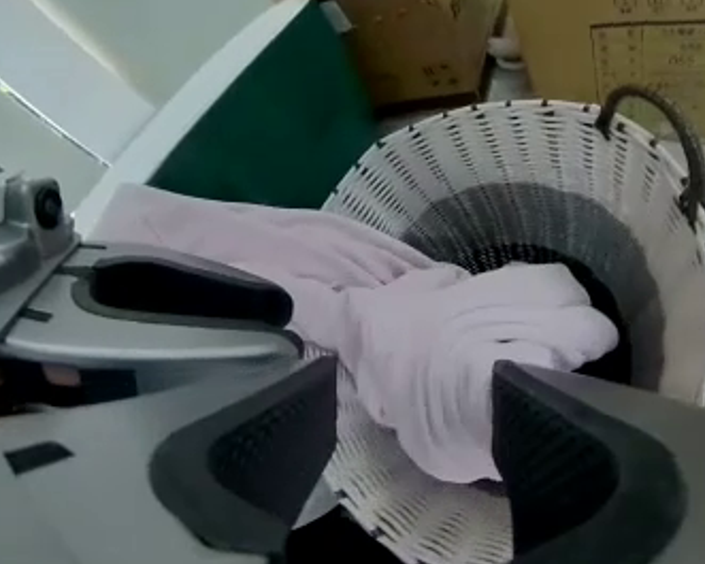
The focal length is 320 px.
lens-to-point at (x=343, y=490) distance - 9.1 inches
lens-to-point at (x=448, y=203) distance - 17.6 inches
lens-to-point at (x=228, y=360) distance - 4.6 inches
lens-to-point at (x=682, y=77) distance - 11.5 inches
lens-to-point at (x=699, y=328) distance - 5.3 inches
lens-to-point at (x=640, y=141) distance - 6.7 inches
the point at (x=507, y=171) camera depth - 14.1 inches
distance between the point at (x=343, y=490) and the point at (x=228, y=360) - 6.9 inches
